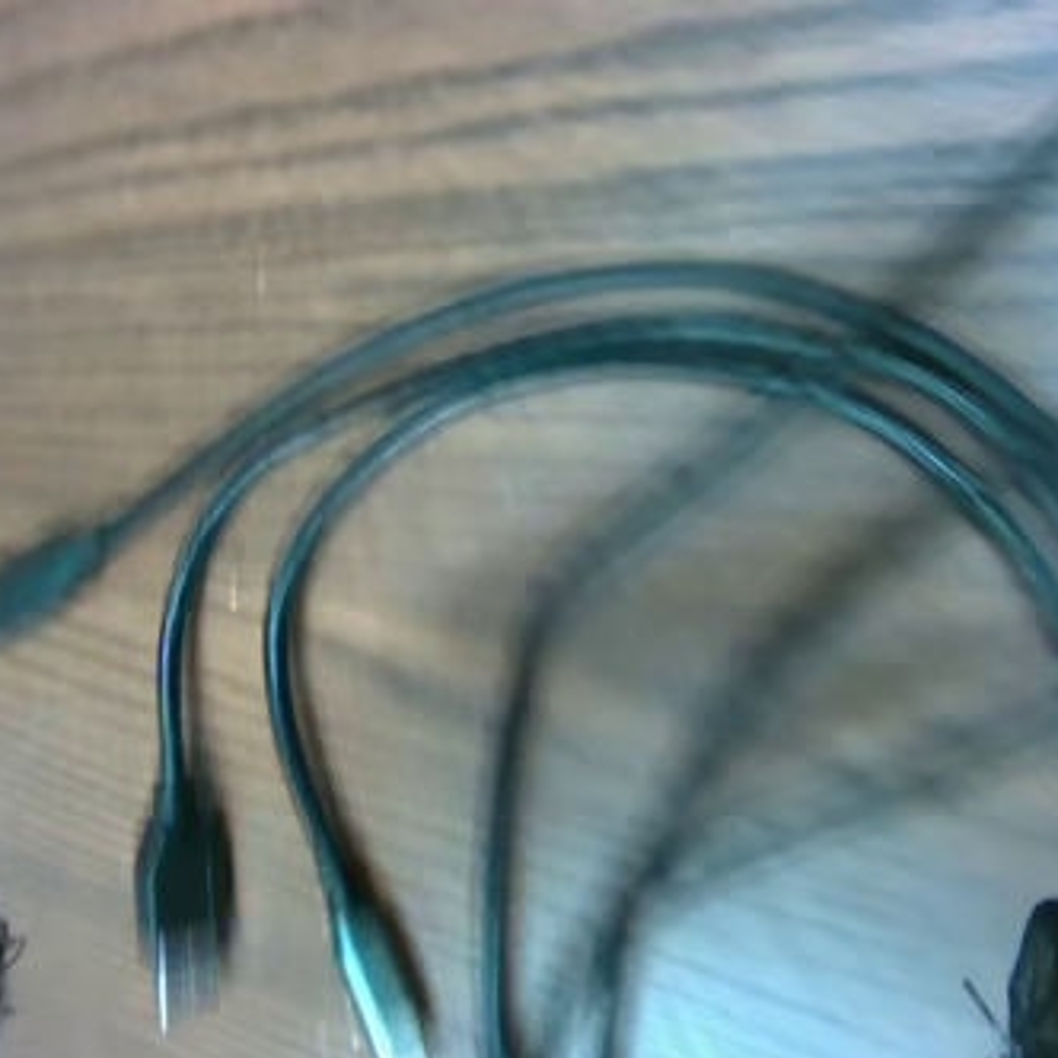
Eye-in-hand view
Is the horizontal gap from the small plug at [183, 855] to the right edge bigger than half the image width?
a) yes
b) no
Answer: a
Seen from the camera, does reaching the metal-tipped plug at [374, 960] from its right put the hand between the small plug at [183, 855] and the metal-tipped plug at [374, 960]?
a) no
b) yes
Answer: a
